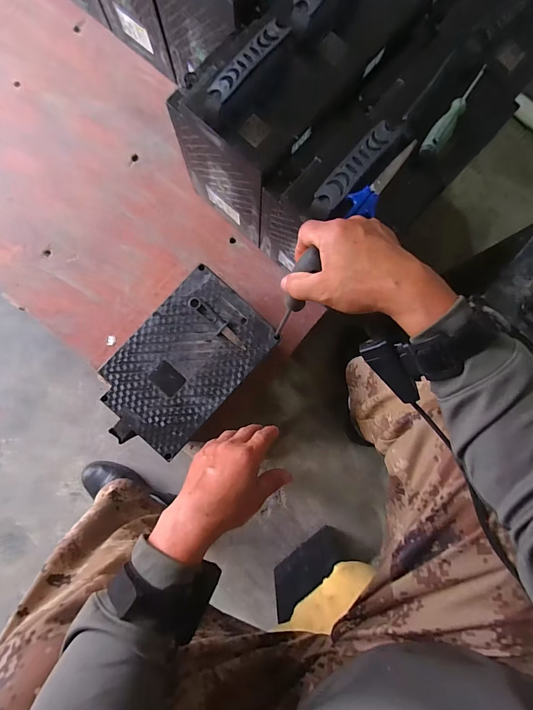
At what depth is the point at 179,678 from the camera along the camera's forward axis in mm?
346

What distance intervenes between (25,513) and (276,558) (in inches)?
22.41

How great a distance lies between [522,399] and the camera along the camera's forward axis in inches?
10.18

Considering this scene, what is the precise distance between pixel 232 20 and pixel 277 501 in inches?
33.77

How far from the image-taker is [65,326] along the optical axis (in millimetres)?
686

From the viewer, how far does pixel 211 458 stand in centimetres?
37.0

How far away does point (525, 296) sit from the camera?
1.506 ft

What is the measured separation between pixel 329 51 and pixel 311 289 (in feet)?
1.202

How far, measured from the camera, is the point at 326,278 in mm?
310

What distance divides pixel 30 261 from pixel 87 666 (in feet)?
2.226

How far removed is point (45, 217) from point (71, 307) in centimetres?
18.7

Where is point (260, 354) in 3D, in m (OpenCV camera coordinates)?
(-0.010, -0.001, 0.538)

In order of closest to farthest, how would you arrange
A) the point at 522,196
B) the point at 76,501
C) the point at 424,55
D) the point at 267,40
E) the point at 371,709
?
the point at 371,709 < the point at 267,40 < the point at 424,55 < the point at 76,501 < the point at 522,196

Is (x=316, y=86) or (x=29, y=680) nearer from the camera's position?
(x=29, y=680)

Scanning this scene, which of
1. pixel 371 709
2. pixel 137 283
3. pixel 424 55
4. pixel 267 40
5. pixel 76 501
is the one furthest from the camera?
pixel 76 501

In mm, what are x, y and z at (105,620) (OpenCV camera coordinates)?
(-135, 222, 286)

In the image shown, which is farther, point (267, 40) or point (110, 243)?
point (110, 243)

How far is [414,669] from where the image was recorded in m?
0.253

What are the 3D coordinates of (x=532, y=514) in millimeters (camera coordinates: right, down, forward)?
(197, 118, 253)

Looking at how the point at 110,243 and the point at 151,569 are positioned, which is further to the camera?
the point at 110,243

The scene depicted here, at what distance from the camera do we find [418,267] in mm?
283

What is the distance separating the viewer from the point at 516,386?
25.8 centimetres

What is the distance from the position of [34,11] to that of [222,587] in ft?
4.292
